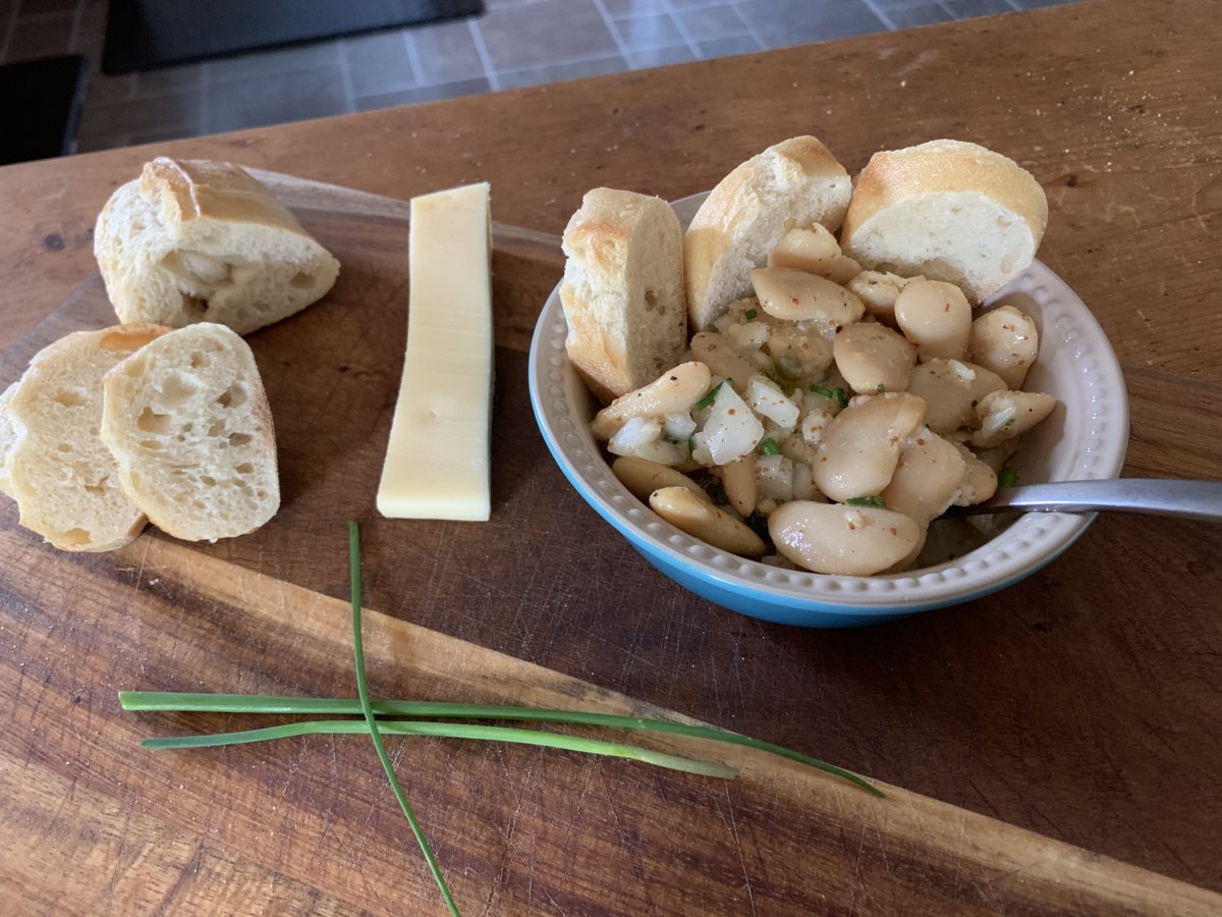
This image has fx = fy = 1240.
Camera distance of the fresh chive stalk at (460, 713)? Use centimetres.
30.7 cm
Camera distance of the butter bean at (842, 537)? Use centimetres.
28.3 cm
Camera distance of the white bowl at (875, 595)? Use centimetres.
27.6 cm
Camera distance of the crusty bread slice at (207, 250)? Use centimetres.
38.6 cm
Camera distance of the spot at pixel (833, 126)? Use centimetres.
44.6 cm
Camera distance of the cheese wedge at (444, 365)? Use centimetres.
37.7 cm
